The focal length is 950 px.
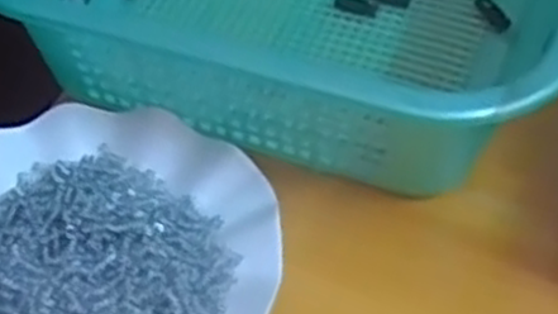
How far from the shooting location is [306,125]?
0.462 meters

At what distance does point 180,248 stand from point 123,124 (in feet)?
0.290

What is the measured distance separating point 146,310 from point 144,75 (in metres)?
0.119

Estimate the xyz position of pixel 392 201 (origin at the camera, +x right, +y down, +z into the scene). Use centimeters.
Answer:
(5.8, 2.3, 50.3)

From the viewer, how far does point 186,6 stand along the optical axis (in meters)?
0.575

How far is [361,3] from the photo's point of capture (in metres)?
0.569

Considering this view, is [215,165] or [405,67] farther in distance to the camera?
[405,67]

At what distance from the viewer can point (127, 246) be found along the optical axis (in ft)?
1.455

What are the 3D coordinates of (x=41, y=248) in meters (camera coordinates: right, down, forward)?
(-0.112, 0.043, 0.443)

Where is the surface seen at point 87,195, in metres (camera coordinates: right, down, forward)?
(-0.093, 0.019, 0.459)

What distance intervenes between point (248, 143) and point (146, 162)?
2.10 inches

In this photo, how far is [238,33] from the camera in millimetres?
558

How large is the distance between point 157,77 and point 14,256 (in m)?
0.111

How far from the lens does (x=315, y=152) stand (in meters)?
0.475

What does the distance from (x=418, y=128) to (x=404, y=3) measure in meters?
0.145

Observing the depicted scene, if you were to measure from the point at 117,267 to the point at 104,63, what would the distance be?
113mm

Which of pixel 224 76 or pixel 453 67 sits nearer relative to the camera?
pixel 224 76

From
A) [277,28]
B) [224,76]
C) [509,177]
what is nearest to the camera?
[224,76]

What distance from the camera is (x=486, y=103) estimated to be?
397 millimetres

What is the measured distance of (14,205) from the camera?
0.461m

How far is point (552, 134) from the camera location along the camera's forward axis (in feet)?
1.604

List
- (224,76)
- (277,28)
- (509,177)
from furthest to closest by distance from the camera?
(277,28) > (509,177) > (224,76)

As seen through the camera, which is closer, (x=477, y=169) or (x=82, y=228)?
(x=82, y=228)
